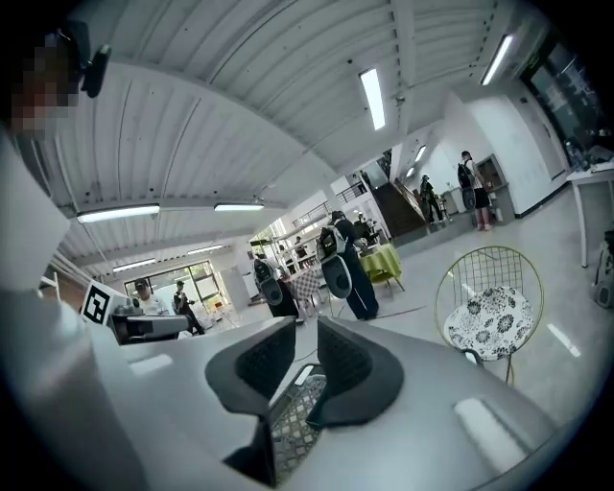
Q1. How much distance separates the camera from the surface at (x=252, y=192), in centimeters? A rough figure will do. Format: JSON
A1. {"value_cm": 311}

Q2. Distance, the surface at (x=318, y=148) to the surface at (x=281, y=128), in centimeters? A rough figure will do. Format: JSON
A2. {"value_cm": 107}

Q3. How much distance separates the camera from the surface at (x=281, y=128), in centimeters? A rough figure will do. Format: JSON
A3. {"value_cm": 165}

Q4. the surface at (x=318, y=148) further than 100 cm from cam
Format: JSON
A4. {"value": true}

